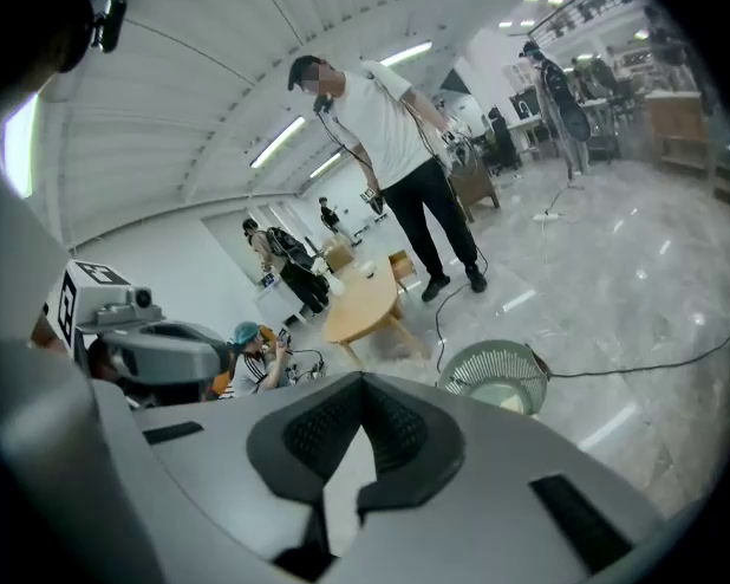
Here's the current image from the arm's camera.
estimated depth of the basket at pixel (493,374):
2.1ft
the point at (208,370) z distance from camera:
0.3ft
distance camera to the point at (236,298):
8.3ft
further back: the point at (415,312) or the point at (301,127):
The point at (301,127)
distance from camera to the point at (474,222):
6.2ft
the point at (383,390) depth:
0.3ft
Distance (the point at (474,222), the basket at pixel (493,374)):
6.2ft
